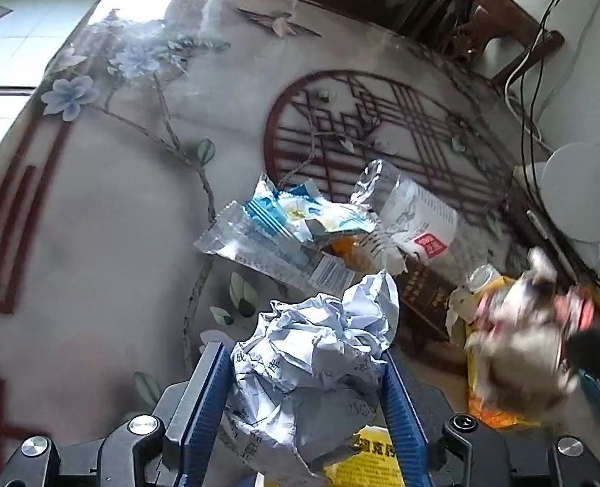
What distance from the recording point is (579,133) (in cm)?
63.3

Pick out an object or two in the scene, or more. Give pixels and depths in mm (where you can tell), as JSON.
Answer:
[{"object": "crumpled white paper ball", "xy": [313, 357], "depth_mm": 100}, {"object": "clear plastic bag", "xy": [406, 215]}, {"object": "yellow box", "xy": [357, 481], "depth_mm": 183}, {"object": "patterned tablecloth", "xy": [91, 227], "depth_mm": 245}, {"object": "blurred crumpled wrapper", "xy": [524, 338], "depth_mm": 129}]

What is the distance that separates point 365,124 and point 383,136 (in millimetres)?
26

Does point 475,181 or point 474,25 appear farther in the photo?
point 474,25

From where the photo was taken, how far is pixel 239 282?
0.890 ft

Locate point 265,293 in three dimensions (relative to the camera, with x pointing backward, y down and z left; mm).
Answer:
(-274, 36, 25)

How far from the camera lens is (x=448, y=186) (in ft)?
1.440

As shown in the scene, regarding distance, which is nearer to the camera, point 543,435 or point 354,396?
point 354,396

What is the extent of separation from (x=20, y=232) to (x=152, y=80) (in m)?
0.208

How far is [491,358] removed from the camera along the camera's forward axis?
0.135 metres

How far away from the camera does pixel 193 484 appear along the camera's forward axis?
0.068 metres

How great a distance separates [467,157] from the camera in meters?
0.501

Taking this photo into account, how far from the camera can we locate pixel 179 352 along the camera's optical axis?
9.00 inches

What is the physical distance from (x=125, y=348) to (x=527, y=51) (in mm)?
945

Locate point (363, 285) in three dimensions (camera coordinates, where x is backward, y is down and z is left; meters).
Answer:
(-0.120, 0.014, -0.020)

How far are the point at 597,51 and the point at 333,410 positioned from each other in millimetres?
918

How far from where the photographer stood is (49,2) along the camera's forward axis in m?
1.442

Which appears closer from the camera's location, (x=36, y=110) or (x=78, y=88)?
(x=36, y=110)
